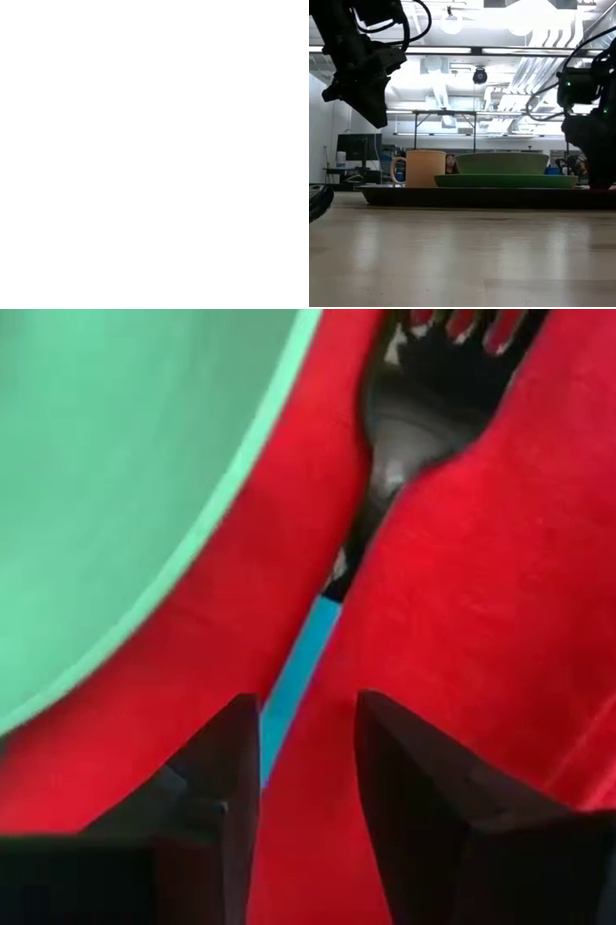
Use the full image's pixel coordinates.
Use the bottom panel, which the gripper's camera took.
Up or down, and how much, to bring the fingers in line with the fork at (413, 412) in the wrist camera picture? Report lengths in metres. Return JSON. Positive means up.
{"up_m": 0.055}

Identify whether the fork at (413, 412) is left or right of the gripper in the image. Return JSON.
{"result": "right"}

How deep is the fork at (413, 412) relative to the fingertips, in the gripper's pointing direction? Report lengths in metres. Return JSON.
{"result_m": 0.013}

